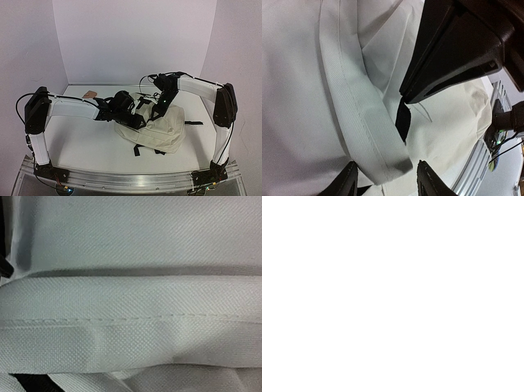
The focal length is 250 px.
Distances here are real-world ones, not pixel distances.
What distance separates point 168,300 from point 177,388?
4.0 cm

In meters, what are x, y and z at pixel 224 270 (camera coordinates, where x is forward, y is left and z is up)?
(0.102, -0.041, 0.010)

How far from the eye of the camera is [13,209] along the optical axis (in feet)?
0.401

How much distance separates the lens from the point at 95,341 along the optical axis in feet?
0.302

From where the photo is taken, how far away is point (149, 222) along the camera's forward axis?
105 millimetres

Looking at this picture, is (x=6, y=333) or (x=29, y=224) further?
(x=29, y=224)

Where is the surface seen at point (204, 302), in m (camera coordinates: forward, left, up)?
(0.094, -0.029, -0.003)

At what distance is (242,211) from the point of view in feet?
0.326

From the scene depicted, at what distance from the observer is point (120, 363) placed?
96 mm

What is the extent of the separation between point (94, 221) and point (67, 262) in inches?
0.91

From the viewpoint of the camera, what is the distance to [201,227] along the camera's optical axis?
102 millimetres

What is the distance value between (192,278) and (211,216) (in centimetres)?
2.9

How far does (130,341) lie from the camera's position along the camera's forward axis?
0.308 ft

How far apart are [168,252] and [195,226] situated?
0.054ft

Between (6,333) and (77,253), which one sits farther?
(77,253)

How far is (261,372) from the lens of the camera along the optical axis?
0.323 feet

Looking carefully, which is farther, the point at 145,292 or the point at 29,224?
the point at 29,224

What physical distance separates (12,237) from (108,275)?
0.062 metres

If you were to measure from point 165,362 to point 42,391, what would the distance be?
0.186ft

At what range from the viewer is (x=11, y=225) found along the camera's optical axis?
4.84 inches

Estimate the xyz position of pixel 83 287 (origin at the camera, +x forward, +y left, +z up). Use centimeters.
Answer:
(9.5, 1.9, 0.3)
